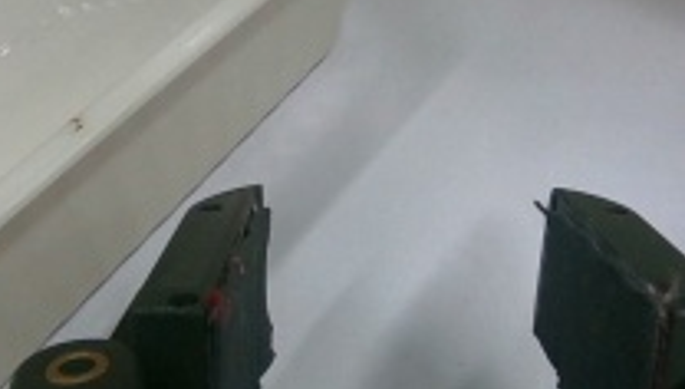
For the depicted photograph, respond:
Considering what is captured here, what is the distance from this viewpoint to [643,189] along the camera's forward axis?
0.145m

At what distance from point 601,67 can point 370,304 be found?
8.0 centimetres

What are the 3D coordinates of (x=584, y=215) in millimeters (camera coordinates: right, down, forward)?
(29, 3, 85)

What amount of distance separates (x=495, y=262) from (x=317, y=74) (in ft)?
0.182

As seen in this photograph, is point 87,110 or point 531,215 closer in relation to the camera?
point 87,110

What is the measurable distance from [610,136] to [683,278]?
0.086 meters

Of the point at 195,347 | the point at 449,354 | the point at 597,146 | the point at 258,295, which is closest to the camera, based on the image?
the point at 195,347

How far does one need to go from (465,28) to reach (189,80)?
0.078 meters

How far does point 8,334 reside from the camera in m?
0.106

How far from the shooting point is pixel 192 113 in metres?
0.117

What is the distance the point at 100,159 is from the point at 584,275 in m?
0.067

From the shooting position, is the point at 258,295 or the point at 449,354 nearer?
the point at 258,295

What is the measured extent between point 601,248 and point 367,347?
0.177ft

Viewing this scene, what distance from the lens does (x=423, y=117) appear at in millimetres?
151

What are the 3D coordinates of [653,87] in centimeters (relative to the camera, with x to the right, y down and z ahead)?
(6.9, -2.4, 16.0)

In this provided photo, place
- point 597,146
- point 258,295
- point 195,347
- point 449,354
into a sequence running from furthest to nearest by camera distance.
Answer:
point 597,146 > point 449,354 > point 258,295 > point 195,347

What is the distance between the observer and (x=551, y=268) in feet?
0.294

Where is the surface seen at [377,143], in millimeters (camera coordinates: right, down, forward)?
(7, -10, 146)

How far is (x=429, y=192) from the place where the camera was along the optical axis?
0.460 ft

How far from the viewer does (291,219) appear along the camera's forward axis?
0.135 m

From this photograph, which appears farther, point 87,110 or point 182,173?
point 182,173

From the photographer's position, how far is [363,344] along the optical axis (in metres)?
0.122

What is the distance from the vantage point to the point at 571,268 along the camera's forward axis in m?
0.084
